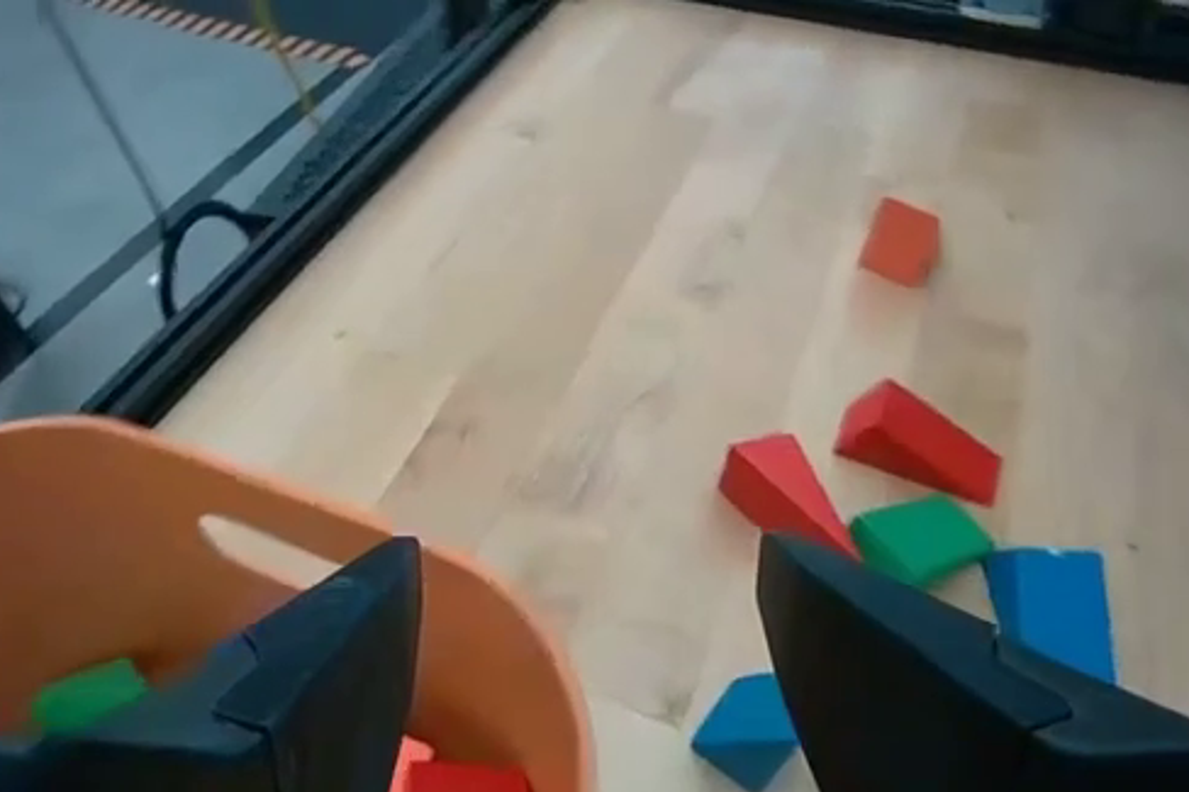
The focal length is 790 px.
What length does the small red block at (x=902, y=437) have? Approx. 6.5 cm.
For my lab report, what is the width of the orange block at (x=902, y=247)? Approx. 3.3 cm.
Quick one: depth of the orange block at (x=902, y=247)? Approx. 38.8 cm.
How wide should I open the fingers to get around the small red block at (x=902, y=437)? Approx. 3.0 cm.
